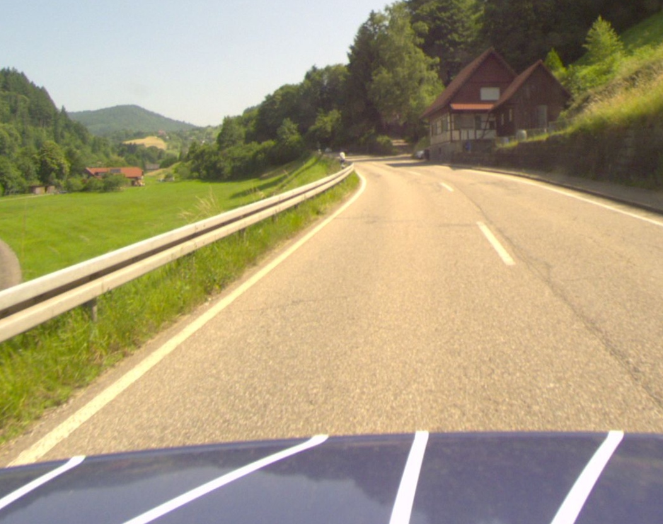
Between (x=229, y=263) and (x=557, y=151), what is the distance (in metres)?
20.6

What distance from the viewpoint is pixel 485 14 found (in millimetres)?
58780

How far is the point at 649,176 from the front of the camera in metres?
14.6

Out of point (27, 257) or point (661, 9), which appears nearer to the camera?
point (661, 9)

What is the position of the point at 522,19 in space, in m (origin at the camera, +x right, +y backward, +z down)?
(21.11, -57.06, -26.21)

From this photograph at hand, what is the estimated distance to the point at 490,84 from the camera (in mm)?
41833

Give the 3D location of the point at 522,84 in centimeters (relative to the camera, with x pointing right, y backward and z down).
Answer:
(1193, -3273, -1075)

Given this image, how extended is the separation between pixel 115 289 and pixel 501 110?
36.6 metres

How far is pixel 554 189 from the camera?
1783 cm

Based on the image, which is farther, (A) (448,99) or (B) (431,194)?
(A) (448,99)

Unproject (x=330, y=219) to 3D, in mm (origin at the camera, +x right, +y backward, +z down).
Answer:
(105, -13997, -1048)

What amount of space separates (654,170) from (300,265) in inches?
436

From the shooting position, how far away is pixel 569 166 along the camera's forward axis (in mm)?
22168

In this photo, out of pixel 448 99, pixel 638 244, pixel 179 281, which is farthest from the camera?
pixel 448 99

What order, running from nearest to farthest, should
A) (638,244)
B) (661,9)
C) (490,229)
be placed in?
(638,244)
(490,229)
(661,9)

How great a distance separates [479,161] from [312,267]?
3004cm

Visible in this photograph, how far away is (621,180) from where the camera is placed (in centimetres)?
1666

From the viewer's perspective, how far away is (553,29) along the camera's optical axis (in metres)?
58.7

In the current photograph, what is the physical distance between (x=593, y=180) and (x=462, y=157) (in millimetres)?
21313

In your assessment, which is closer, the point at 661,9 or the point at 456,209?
the point at 456,209

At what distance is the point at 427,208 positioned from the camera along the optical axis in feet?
48.2

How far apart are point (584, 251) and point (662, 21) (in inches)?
2048

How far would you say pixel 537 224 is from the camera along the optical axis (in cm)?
1074
